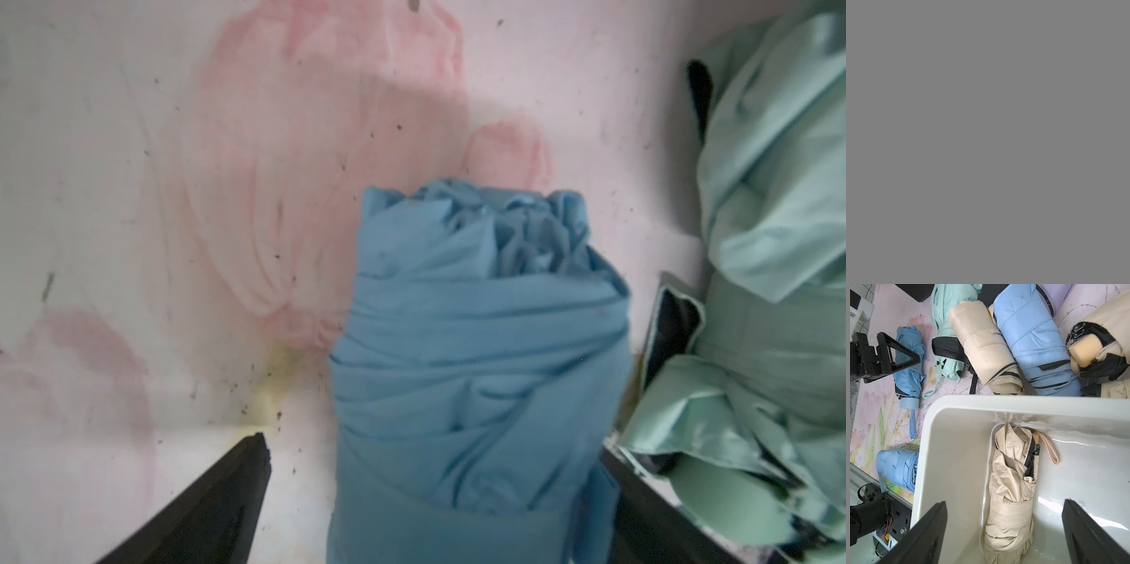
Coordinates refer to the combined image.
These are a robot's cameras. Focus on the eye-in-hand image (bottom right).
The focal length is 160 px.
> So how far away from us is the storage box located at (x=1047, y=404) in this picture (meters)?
0.097 meters
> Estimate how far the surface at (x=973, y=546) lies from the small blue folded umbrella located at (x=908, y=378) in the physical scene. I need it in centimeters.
32.2 centimeters
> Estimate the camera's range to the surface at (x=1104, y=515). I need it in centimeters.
19.3 centimeters
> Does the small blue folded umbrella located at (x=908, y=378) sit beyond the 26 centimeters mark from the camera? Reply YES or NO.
YES
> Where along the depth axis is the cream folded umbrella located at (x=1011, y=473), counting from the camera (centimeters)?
19.9 centimeters
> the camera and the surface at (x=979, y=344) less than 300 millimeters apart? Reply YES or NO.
YES
